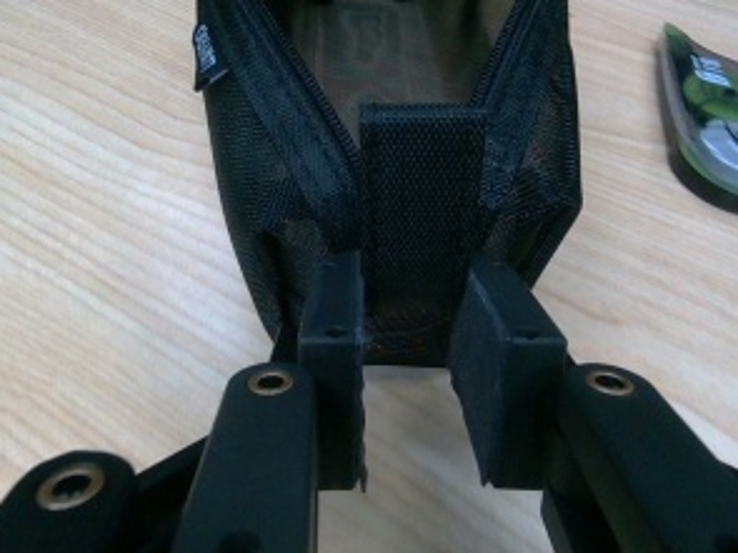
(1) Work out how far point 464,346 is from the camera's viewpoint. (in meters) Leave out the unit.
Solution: 0.093
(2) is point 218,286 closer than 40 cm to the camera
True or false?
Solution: true
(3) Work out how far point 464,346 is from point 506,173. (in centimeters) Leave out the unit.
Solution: 3.1
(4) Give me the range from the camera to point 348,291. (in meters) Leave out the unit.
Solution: 0.084
